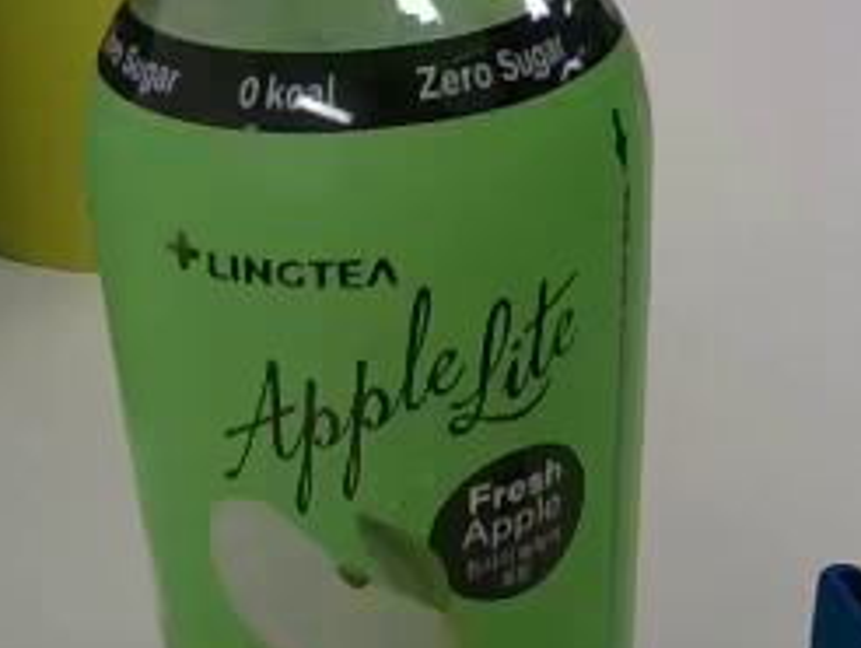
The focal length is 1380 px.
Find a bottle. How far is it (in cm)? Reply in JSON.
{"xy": [372, 201], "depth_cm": 12.6}
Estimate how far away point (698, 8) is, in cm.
60.0
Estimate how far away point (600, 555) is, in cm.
15.6
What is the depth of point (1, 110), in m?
0.414
